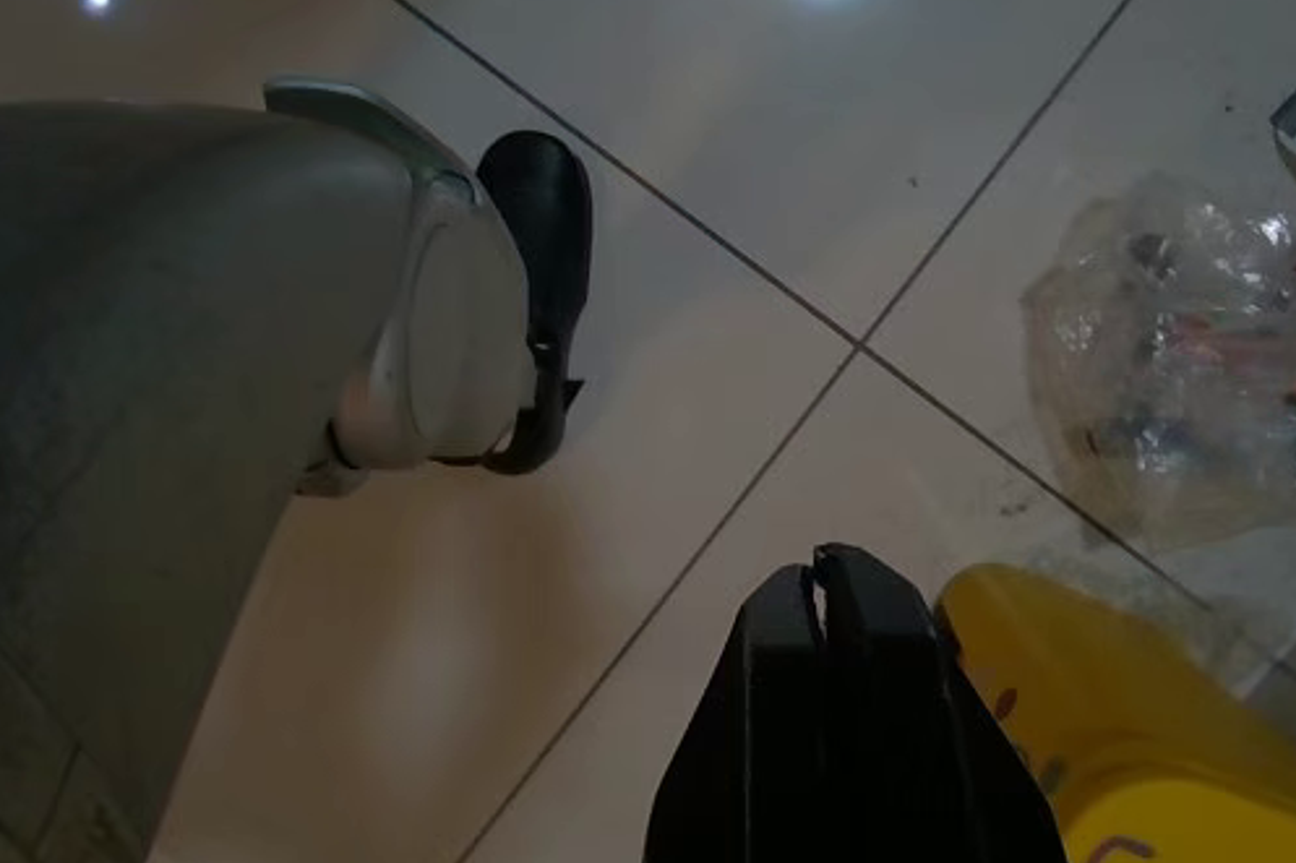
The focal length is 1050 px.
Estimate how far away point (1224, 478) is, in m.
0.592
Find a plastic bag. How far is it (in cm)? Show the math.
Pixel: (1242, 371)
Opposite edges: (1242, 213), (1288, 520)
Apparent size = √((1288 - 1242)² + (520 - 213)²) = 310 px
True size ≈ 17.6 cm
Distance = focal length · true size / apparent size = 1050 · 17.6 / 310 = 59.6 cm
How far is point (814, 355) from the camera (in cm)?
64.5
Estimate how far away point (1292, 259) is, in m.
0.594
